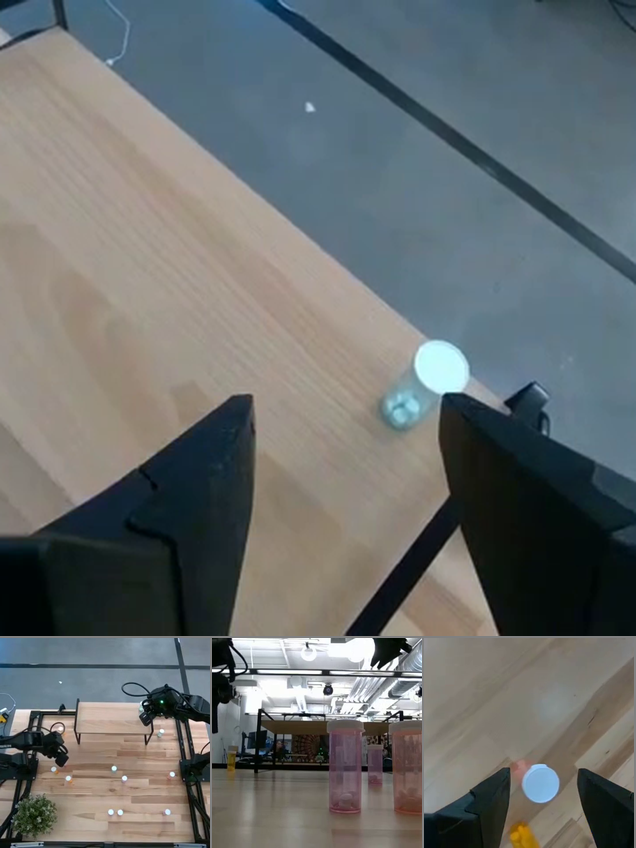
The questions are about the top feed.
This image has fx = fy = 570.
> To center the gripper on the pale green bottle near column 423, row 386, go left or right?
Pretty sure it's right.
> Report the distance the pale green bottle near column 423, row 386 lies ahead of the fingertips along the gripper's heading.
135 millimeters or so.
